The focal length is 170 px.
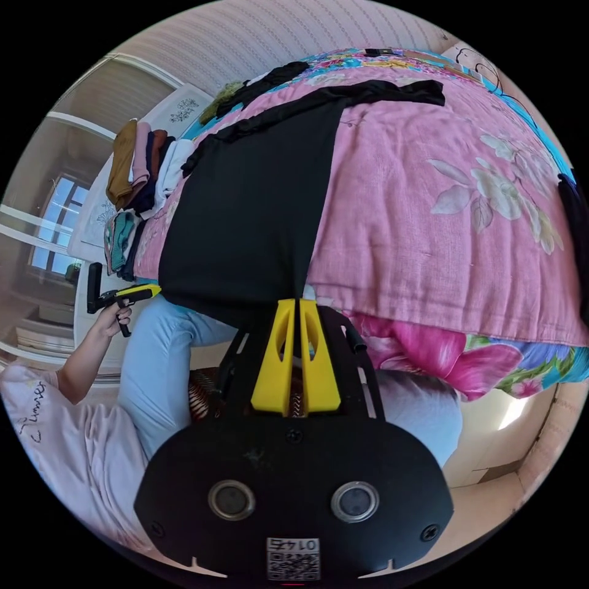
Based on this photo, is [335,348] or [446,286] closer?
[335,348]

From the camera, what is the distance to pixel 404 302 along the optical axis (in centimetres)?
13.8

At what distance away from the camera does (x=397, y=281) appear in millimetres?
139

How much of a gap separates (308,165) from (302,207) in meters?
0.069

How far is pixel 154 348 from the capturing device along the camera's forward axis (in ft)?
1.145

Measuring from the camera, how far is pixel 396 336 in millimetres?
148

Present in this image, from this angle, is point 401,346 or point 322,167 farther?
point 322,167

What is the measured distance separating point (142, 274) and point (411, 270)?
0.830 m

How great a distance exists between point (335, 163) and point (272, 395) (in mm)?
256

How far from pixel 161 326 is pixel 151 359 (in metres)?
0.103

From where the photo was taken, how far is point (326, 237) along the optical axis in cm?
17.4

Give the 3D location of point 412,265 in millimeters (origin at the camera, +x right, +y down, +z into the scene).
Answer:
(106, -31, 132)

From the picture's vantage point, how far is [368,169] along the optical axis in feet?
0.508

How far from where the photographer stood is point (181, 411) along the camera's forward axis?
11.73 inches

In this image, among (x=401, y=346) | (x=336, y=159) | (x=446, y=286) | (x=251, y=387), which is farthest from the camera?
(x=336, y=159)

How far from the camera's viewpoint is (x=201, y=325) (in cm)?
50.3

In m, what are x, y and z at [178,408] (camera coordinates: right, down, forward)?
(-0.269, 0.249, 0.297)

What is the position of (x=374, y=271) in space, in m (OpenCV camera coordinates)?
(0.074, -0.027, 0.150)

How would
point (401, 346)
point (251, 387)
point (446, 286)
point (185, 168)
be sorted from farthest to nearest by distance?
point (185, 168), point (401, 346), point (446, 286), point (251, 387)

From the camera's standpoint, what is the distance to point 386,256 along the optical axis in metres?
0.142

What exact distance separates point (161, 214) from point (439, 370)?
2.827 ft

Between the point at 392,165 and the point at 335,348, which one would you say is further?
the point at 392,165
